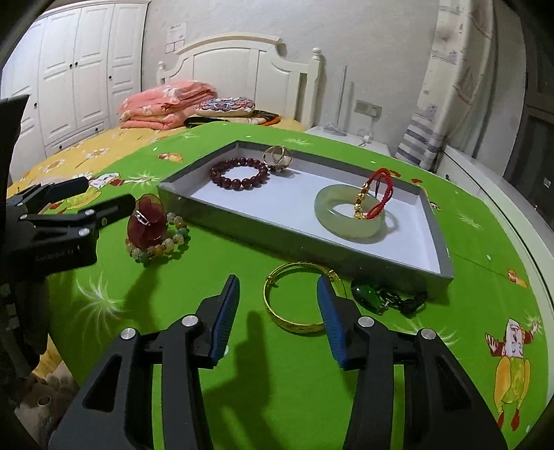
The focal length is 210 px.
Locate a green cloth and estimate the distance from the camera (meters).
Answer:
(277, 398), 0.094 meters

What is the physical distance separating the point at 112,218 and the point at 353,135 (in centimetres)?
141.2

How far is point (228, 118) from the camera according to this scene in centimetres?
105.2

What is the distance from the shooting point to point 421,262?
0.600 ft

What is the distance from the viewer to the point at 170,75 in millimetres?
1434

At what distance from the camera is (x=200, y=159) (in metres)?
0.251

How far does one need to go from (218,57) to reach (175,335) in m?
1.847

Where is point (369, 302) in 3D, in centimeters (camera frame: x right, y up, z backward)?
(6.8, -5.5, -14.5)

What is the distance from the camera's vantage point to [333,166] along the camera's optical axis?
0.944 ft

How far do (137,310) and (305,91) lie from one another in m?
1.485

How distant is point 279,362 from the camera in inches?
4.42

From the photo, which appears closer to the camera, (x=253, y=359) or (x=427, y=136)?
(x=253, y=359)

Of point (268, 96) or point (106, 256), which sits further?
point (268, 96)

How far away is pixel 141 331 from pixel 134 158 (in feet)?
1.188

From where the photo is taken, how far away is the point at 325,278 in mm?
113

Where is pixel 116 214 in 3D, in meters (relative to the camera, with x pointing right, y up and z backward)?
(-0.120, 0.010, -0.125)

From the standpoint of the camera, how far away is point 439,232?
0.584 feet

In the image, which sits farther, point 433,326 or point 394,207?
point 394,207
